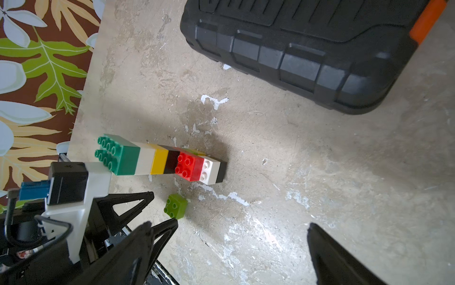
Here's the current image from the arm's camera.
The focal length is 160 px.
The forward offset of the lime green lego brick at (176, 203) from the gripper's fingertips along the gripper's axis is 0.14 m.
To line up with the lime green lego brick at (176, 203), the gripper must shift left.
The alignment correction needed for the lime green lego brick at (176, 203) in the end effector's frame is 0.09 m left and 0.13 m down.
